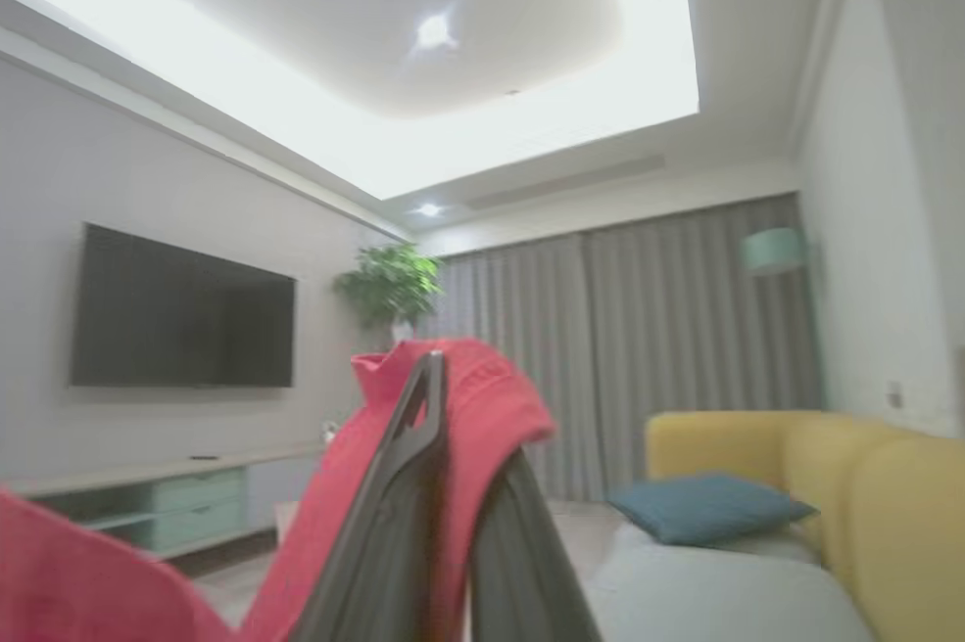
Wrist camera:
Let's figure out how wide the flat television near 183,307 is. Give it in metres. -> That'd be about 0.708 m.
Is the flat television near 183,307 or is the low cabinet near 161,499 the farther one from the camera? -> The flat television is more distant.
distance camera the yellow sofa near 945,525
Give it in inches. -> I'd estimate 25.9 in.
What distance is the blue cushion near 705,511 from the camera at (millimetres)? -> That's 1424 mm.
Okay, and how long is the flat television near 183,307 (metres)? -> I make the flat television near 183,307 about 1.177 m.
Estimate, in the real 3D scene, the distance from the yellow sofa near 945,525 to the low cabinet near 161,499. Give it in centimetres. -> That's roughly 242.5 cm.
